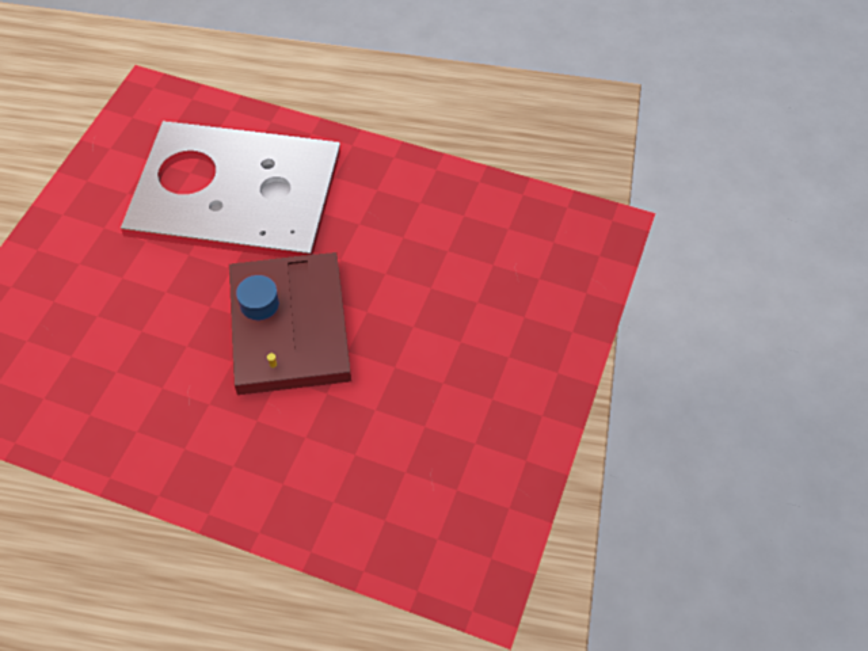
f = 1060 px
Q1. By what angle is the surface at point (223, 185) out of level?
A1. approximately 0°

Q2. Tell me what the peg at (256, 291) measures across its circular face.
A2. approximately 3.3 cm

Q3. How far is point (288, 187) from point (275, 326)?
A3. approximately 15.8 cm

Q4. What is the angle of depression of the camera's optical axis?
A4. approximately 57°

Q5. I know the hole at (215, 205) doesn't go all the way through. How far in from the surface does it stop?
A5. approximately 0.5 cm

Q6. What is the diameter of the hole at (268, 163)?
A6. approximately 1.4 cm

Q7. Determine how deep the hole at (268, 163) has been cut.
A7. approximately 0.8 cm

